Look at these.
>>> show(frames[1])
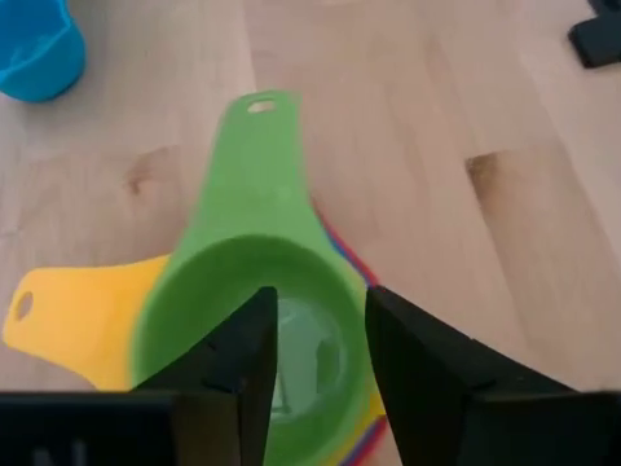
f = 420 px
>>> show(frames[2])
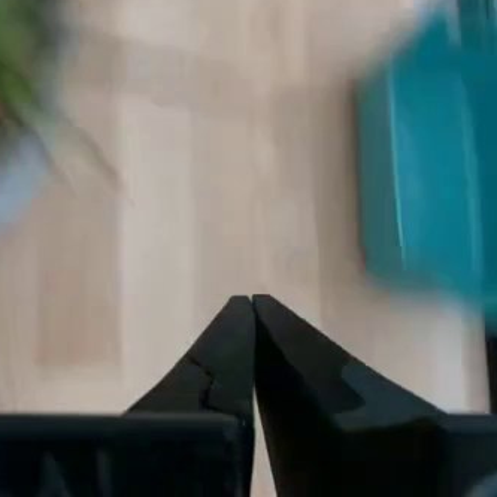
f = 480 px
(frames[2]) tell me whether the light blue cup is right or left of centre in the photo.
right
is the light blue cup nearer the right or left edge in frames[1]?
left
